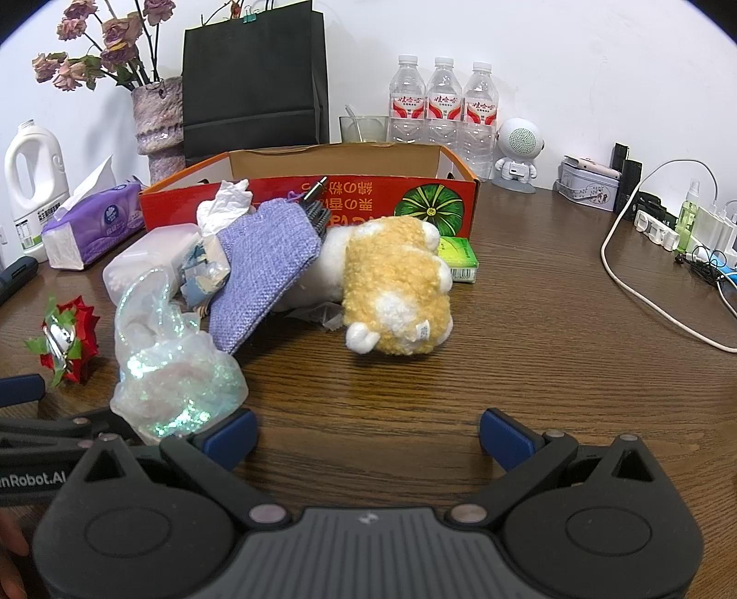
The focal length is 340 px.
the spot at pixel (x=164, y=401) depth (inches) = 4.2
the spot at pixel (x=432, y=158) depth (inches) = 17.0
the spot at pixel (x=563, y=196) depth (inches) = 20.6
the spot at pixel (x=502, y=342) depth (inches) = 8.0
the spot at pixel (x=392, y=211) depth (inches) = 10.7
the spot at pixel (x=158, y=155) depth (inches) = 20.1
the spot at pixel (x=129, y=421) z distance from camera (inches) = 4.0
